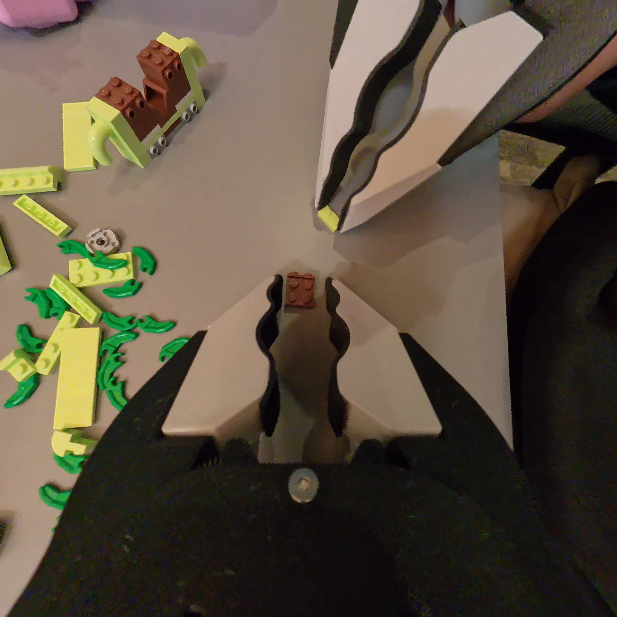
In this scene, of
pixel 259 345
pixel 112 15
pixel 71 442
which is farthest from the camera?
pixel 112 15

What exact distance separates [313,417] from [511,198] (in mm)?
250

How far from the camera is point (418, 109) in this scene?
10.3 centimetres

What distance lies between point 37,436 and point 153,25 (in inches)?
10.66

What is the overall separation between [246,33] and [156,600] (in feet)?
0.949

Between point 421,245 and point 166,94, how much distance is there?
0.175 metres

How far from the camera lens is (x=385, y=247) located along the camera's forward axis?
6.43 inches

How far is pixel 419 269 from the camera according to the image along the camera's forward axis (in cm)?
16.2

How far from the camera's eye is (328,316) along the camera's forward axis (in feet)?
0.494

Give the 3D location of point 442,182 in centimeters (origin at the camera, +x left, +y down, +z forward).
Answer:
(-9.1, -8.6, 17.7)

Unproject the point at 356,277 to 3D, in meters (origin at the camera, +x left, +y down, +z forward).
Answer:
(-0.029, -0.019, 0.157)

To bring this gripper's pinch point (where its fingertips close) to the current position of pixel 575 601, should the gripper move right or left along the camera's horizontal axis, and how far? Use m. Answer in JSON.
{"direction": "right", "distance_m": 0.042}

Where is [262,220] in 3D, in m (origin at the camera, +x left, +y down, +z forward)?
(0.029, -0.054, 0.160)

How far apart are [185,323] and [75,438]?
71mm

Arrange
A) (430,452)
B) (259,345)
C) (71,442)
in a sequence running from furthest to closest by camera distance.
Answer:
1. (71,442)
2. (259,345)
3. (430,452)

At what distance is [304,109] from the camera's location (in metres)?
0.180

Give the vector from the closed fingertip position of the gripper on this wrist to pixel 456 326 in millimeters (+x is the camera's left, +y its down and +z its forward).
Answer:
(-89, 25, 3)

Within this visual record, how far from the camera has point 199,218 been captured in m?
0.157

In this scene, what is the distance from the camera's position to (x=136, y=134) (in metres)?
0.145

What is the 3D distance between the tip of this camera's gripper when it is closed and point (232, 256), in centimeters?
4.8

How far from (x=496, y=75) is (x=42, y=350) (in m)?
0.225

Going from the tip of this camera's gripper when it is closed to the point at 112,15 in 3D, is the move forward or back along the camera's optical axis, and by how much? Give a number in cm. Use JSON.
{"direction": "forward", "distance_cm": 3.0}

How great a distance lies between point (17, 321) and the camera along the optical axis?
0.444 ft

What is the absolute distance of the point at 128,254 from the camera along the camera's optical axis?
0.145 meters

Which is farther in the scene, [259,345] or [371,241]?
[371,241]

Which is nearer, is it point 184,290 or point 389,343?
point 389,343

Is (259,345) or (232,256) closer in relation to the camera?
(259,345)
